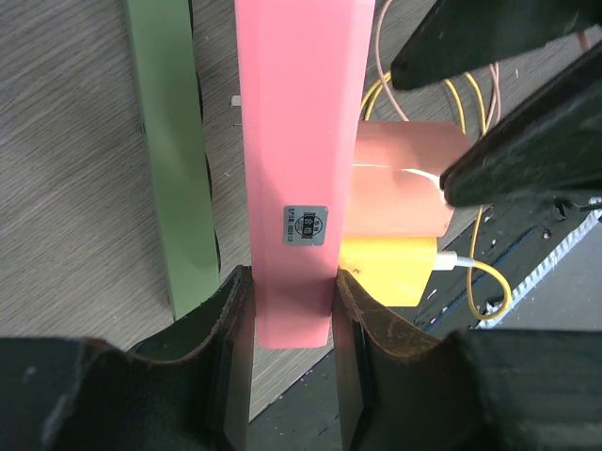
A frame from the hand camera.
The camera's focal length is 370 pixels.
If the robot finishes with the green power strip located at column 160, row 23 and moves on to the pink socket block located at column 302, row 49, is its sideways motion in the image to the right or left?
Right
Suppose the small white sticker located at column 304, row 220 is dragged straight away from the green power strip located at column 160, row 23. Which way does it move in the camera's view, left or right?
Right
